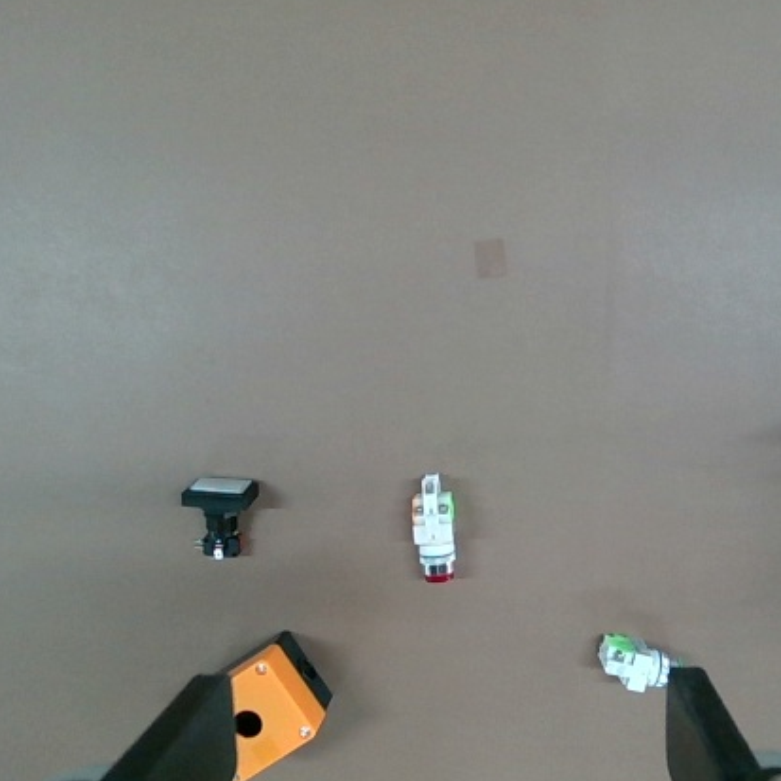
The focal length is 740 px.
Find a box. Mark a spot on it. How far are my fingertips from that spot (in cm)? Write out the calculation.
Where the fingertips would meet: pixel (455, 688), depth ≈ 16.4 cm
Box: pixel (267, 708), depth ≈ 53.9 cm
Forward = object depth - fingertip depth = 53.9 - 16.4 = 37.5 cm
Right of the fingertips ≈ -16.3 cm
Down from the fingertips ≈ 15.8 cm
Distance = √(forward² + right² + down²) = √(37.5² + (-16.3)² + 15.8²) = 43.8 cm
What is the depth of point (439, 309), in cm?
58.5
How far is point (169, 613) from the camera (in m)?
0.60
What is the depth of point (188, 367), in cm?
58.5
